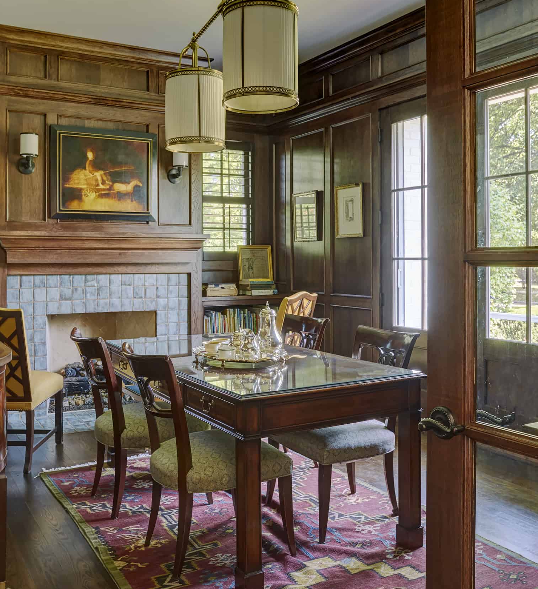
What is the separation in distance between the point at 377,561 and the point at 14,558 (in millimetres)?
1521

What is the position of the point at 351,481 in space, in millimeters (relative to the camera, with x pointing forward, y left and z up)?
(3188, -443, -1002)

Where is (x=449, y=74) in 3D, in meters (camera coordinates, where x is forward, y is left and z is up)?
(1.06, -0.32, 0.39)

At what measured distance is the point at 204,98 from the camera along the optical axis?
3.23 metres

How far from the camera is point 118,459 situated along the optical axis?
2.88 m

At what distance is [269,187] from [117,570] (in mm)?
4661

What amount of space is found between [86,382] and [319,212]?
265 cm

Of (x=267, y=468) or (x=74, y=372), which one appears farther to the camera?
(x=74, y=372)

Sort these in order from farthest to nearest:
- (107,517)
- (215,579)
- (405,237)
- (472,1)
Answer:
(405,237), (107,517), (215,579), (472,1)

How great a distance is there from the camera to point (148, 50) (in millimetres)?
5420

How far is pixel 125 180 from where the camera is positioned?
5413 millimetres

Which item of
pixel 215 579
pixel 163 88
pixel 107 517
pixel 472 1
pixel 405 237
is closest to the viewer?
pixel 472 1

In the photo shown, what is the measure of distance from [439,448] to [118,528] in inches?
84.0

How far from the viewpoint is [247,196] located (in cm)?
635

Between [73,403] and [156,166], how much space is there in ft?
7.45

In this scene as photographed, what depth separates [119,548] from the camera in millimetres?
2592

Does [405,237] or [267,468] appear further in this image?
[405,237]

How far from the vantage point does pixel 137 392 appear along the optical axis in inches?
126

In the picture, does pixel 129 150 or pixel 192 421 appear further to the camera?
pixel 129 150

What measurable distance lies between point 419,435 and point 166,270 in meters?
3.66

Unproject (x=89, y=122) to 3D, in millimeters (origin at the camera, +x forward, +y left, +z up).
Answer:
(5293, 1577, 1508)

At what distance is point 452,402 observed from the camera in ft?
3.55

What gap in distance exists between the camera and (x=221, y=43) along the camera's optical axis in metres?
5.27
